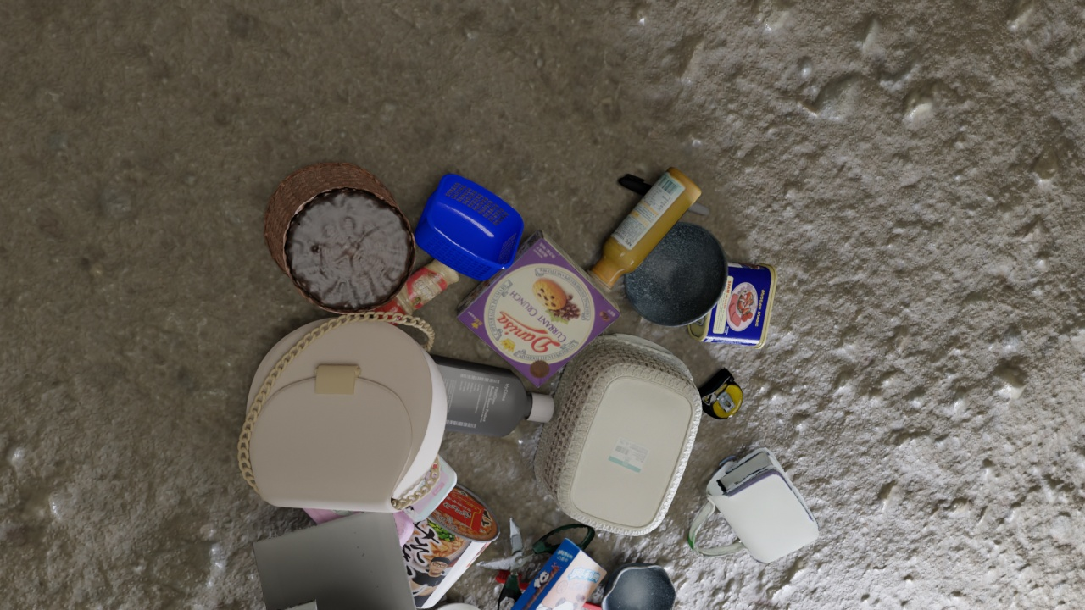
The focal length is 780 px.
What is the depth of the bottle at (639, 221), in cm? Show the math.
Edges: (688, 177), (596, 281)
Actual span parallel to the image plane: about 17.6 cm
Span in the image = sqrt((688 - 596)^2 + (281 - 177)^2) = 139 px
Distance from the camera = focal length * actual span / span in the image = 780 * 17.6 / 139 = 98.8 cm
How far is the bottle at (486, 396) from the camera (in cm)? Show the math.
Edges: (432, 355), (550, 418)
Actual span parallel to the image plane: about 16.8 cm
Span in the image = sqrt((550 - 432)^2 + (418 - 355)^2) = 134 px
Distance from the camera = focal length * actual span / span in the image = 780 * 16.8 / 134 = 97.8 cm
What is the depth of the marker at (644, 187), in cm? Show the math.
Edges: (619, 177), (708, 215)
Actual span parallel to the image plane: about 12.6 cm
Span in the image = sqrt((708 - 619)^2 + (215 - 177)^2) = 97 px
Distance from the camera = focal length * actual span / span in the image = 780 * 12.6 / 97 = 101.3 cm
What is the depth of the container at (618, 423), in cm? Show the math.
Edges: (650, 341), (587, 525)
Actual span parallel to the image plane: about 24.7 cm
Span in the image = sqrt((650 - 587)^2 + (525 - 341)^2) = 194 px
Distance from the camera = focal length * actual span / span in the image = 780 * 24.7 / 194 = 99.3 cm
